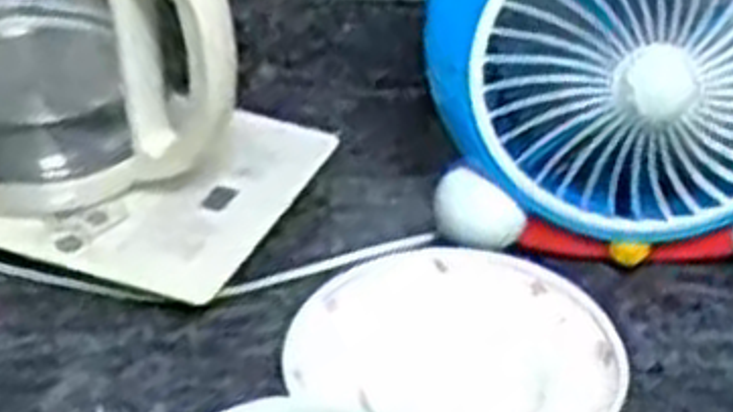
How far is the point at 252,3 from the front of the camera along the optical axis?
3.204 feet

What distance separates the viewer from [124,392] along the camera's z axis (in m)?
0.77

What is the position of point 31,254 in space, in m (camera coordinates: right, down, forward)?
(-0.180, 0.027, 0.823)

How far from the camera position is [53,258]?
81.9 centimetres

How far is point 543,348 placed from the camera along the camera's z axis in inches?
29.70

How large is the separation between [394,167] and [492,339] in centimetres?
25.7

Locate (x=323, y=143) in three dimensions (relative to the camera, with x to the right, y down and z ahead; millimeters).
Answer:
(-25, -38, 904)

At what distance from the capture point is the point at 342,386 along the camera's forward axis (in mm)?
733

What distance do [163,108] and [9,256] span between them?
11.6cm

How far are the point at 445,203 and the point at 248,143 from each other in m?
0.13

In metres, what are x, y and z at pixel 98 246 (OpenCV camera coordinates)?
(-0.145, 0.022, 0.823)

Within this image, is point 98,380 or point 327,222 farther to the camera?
point 327,222

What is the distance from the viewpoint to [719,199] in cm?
80.8

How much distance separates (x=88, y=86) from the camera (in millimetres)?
877

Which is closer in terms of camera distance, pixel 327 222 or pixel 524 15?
pixel 524 15

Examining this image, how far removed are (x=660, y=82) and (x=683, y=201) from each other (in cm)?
8.2

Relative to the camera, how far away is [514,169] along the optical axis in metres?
0.81

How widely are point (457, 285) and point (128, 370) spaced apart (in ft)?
0.58

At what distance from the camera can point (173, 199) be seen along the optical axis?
85.5 cm

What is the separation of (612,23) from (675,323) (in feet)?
0.61
